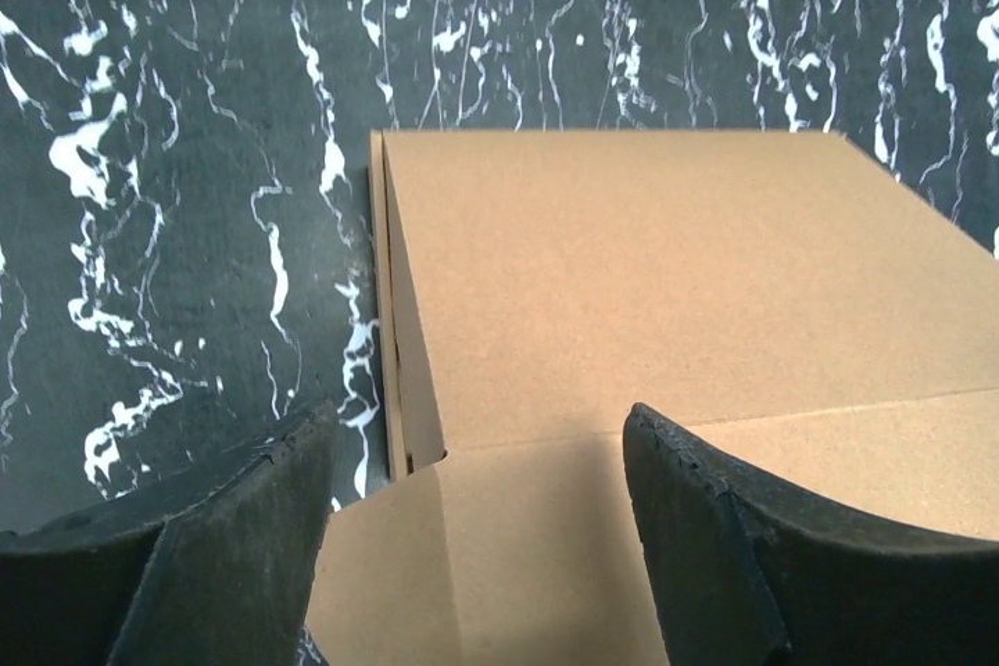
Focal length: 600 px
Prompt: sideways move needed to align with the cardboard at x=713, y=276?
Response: 8.6 cm right

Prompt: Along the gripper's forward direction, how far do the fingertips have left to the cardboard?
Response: 7.9 cm

